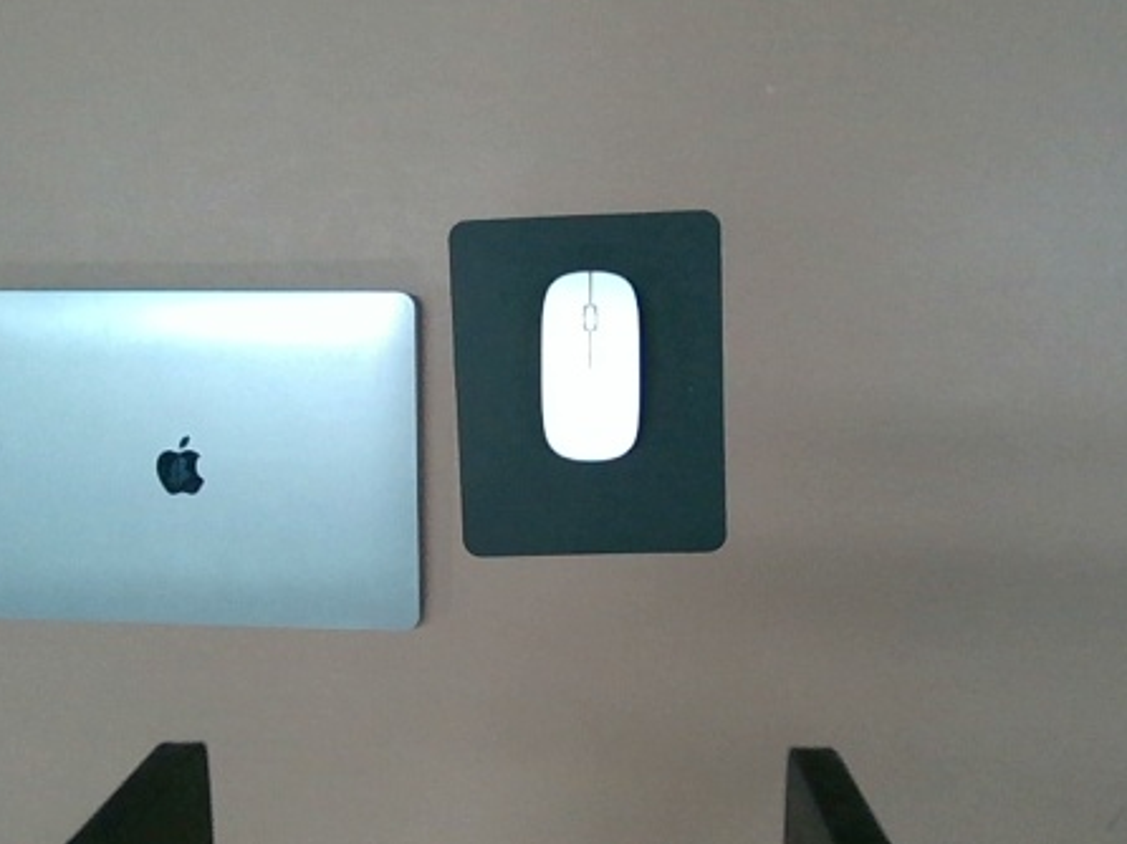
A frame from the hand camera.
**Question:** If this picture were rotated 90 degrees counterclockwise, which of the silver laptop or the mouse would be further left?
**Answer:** the mouse

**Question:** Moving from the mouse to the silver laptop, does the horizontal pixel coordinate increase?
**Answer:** no

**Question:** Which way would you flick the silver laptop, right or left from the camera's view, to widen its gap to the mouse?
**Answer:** left

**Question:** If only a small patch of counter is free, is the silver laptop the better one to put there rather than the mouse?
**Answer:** no

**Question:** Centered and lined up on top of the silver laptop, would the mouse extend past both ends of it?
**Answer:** no

